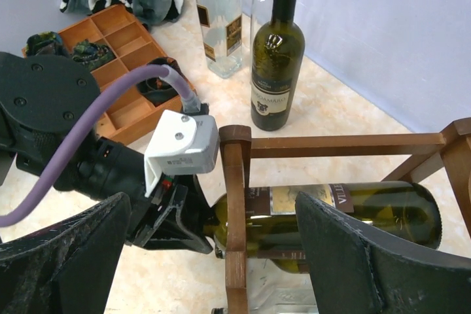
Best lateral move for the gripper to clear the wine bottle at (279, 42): left.
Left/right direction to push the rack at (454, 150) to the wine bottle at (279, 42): left.
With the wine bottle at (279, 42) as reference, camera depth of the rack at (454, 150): closer.
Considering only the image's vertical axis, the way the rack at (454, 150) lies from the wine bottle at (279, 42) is down.
